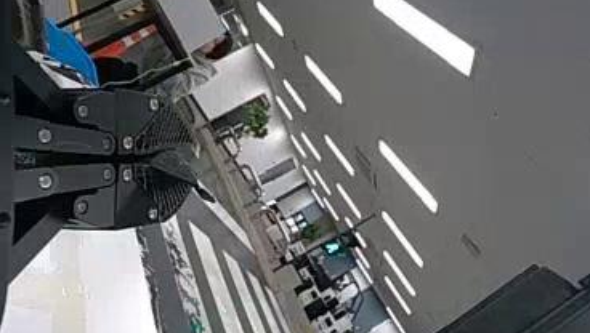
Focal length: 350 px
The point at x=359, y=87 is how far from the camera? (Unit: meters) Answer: 4.807
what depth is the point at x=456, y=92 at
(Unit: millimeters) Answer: 2967
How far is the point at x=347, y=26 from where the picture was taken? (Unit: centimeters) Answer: 427.3
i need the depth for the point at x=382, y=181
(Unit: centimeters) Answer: 591.1
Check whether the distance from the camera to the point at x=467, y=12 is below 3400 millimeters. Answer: yep
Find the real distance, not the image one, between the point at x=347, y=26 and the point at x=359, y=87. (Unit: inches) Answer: 34.5
